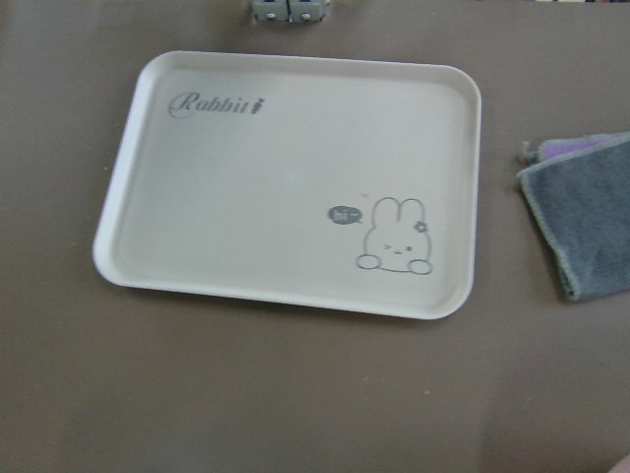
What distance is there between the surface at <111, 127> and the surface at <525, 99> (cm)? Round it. 37 centimeters
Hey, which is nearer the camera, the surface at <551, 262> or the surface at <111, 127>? The surface at <551, 262>
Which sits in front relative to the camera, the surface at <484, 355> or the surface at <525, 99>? The surface at <484, 355>
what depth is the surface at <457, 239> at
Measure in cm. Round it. 37 centimeters
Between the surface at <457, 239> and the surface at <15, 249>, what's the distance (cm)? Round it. 38 centimeters
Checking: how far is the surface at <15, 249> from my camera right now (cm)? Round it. 40 centimeters
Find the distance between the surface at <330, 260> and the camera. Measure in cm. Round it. 37 centimeters
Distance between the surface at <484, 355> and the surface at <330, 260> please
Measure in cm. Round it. 14 centimeters
